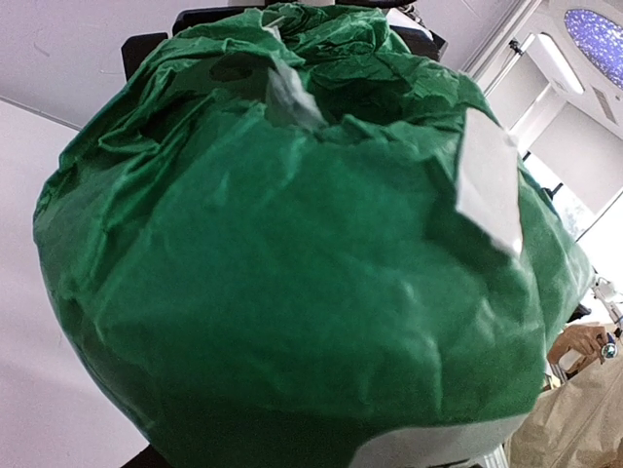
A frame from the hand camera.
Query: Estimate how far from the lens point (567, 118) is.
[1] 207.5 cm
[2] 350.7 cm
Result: [2]
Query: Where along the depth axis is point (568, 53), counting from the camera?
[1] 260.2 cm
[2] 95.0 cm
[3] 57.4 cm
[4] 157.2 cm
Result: [1]
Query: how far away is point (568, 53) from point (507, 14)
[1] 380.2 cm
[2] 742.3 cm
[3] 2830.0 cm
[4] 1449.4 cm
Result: [1]
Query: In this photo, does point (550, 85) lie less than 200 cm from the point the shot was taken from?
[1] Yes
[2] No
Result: [2]
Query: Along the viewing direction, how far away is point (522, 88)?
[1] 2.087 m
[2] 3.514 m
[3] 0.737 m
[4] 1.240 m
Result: [2]
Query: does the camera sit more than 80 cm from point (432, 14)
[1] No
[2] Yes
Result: [1]
